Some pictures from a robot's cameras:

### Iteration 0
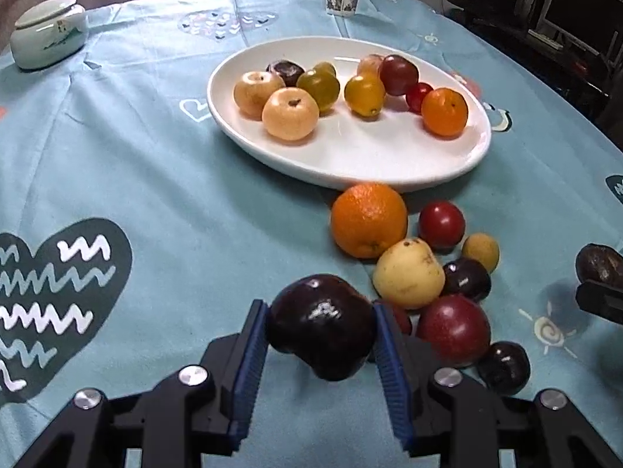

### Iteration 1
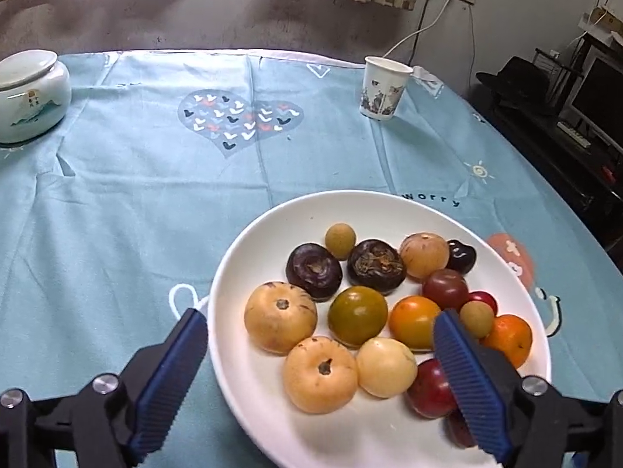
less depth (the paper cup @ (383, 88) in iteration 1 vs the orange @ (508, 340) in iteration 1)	the orange
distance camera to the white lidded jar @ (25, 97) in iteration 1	284mm
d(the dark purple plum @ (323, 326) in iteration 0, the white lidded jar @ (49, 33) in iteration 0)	543mm
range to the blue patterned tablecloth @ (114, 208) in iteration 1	283mm
